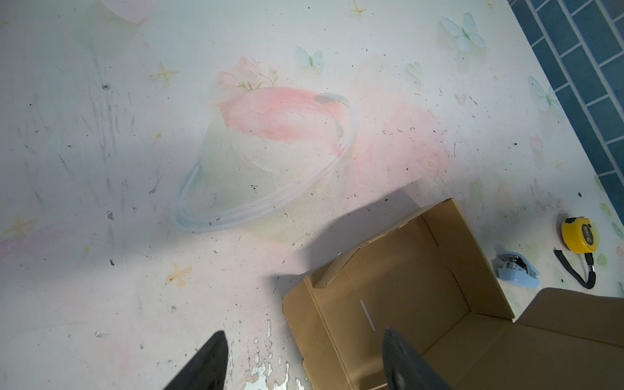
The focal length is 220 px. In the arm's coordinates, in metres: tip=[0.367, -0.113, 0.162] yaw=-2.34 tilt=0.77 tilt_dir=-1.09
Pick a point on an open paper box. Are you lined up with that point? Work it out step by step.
Open paper box: at (398, 304)
Spot straight below the gripper: (260, 301)
Offset right in the image ≈ 0.172 m
Offset up in the image ≈ -0.010 m
Image right, in the arm's axes = (cos(yaw), sin(yaw)) = (cos(-2.34), sin(-2.34)) = (-0.696, -0.718)
Image up, in the arm's axes = (-sin(yaw), cos(yaw)) = (0.718, -0.696)
Move = offset right × image right + offset up × image up = 0.172 × (-0.696, -0.718) + (-0.010) × (0.718, -0.696) = (-0.127, -0.117) m
Goal = tip + move = (0.367, -0.113) + (-0.127, -0.117) = (0.240, -0.230) m
Distance to move = √((-0.127)² + (-0.117)²) = 0.173 m
Lined up (within 0.02 m)? 0.173 ≥ 0.02, so no
